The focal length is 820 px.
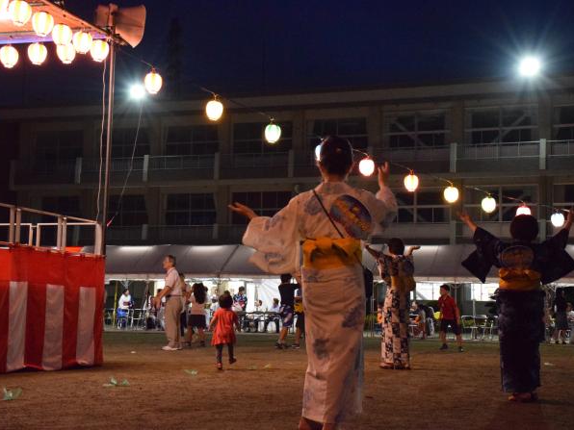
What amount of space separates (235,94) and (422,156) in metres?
8.55

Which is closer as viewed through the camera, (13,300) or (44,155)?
(13,300)

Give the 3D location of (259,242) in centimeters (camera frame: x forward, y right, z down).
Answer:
(542, -18, 18)

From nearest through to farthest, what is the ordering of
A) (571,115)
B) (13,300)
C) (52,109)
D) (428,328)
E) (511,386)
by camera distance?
(511,386)
(13,300)
(428,328)
(571,115)
(52,109)

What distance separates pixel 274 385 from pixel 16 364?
3.45 meters

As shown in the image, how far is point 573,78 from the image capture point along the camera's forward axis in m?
31.8

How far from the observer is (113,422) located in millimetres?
6205

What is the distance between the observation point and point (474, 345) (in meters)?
21.6

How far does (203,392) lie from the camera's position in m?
8.43

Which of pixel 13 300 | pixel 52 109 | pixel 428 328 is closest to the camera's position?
pixel 13 300

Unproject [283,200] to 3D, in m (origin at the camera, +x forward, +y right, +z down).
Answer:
(36.91, -0.15, -0.65)

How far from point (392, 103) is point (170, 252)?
11.4 meters

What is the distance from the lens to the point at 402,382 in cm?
970

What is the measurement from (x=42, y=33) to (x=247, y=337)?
14063 mm

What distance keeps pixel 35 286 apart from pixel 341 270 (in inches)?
266

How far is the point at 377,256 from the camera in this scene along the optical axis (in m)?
11.5

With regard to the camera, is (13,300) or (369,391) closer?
(369,391)

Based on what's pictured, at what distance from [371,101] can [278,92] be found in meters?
4.03

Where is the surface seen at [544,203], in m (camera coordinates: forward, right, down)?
(33.14, 10.36, -0.47)

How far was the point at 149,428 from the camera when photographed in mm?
5960

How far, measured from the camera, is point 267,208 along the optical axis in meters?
36.9

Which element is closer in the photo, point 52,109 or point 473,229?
point 473,229

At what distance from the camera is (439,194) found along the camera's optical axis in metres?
35.1
